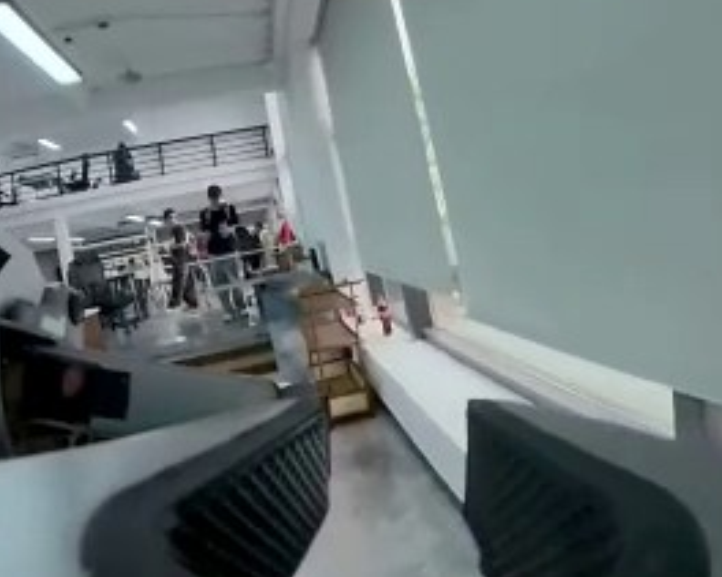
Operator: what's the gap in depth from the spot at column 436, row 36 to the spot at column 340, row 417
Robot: 1.41 meters.
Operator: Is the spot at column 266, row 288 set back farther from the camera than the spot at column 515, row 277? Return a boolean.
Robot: True
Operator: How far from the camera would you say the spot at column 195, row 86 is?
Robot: 3.63 meters.
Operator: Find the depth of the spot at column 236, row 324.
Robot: 4.70 meters.
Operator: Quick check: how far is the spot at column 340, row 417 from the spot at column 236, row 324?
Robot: 2.58 meters.
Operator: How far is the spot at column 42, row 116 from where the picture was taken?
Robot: 3.42 meters.
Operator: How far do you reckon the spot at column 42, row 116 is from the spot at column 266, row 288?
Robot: 3.03 meters.
